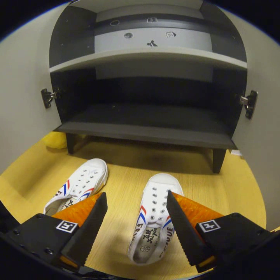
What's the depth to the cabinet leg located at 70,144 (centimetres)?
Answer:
36 centimetres
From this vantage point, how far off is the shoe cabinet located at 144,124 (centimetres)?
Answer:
30 centimetres
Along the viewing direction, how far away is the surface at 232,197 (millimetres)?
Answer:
212 millimetres
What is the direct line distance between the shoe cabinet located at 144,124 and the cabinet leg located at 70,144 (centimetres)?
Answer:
25 centimetres
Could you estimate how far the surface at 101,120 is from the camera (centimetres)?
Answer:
32 centimetres
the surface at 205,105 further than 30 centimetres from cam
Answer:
yes
